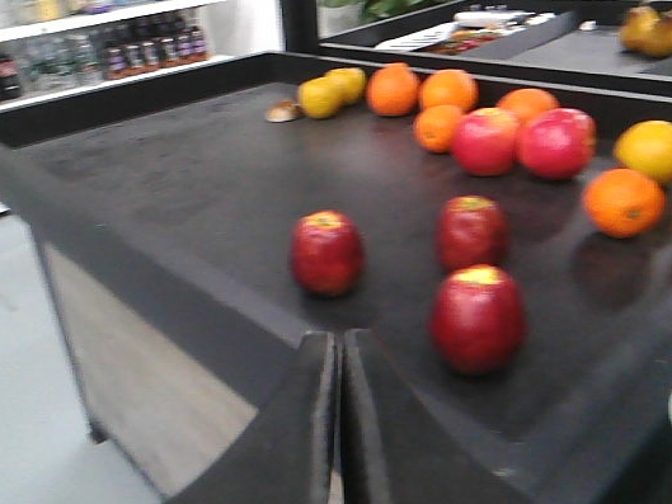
**right or left: where does the red apple have to go to get to the orange at x=624, y=202?**
Right.

**With the lemon as the reference, is the red apple to its left or right in the image?**
Left.

**For grasp planning: is the width of the orange at x=624, y=202 less than 9 centimetres? (Y/N)**
Y.

**In the image, is the lemon down or up with respect to the red apple?**
Up.

**To reach the lemon, which is stationary, would the red apple move closer to the camera or farther from the camera?**
Farther.

**Looking at the gripper camera image, is the red apple narrower than 10 centimetres? (Y/N)**
Y.

**which way does the red apple move in the image to get to the orange at x=624, y=202, up or down?**
Up.

